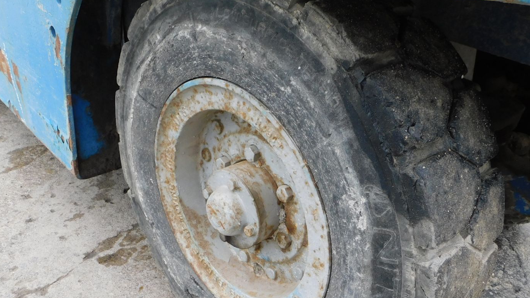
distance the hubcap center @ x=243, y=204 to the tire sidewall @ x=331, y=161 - 24.0 centimeters
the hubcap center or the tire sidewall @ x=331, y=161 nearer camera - the tire sidewall
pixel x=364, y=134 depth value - 79.8 centimeters
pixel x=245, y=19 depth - 87.6 centimeters
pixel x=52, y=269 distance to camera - 149.0 centimeters
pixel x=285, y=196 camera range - 101.6 centimeters
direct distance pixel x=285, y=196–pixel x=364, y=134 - 24.8 centimeters
